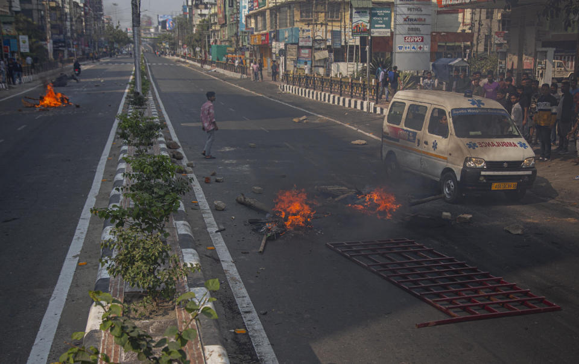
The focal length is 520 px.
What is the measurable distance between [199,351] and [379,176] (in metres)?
8.93

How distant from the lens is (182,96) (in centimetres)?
3509

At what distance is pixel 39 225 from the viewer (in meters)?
8.70

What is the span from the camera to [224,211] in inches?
380

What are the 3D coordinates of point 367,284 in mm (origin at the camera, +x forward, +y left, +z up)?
(6488, -958, -1260)

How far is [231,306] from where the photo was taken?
584 centimetres

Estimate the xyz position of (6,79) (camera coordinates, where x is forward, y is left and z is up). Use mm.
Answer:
(41938, 22623, 8143)

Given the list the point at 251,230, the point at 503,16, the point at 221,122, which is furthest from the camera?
the point at 503,16

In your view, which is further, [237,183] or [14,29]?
[14,29]

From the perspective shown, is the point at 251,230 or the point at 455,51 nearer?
the point at 251,230

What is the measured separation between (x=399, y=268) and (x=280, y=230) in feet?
7.06

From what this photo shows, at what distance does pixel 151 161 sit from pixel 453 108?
22.5 feet

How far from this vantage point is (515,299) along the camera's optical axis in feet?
19.4

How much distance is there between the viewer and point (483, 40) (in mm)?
50750

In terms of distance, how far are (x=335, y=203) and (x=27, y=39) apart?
2132 inches

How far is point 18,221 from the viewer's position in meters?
8.90

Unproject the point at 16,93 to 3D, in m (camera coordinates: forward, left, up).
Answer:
(36.88, 19.17, 6.19)

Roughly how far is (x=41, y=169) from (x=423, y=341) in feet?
36.7

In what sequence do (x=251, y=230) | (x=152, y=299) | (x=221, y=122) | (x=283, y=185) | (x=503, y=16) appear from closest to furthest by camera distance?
(x=152, y=299) < (x=251, y=230) < (x=283, y=185) < (x=221, y=122) < (x=503, y=16)

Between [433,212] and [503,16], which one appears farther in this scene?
[503,16]

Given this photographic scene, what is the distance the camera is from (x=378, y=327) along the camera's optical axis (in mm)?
5375

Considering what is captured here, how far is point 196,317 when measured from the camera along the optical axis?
3.68 metres

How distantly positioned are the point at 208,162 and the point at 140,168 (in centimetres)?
831
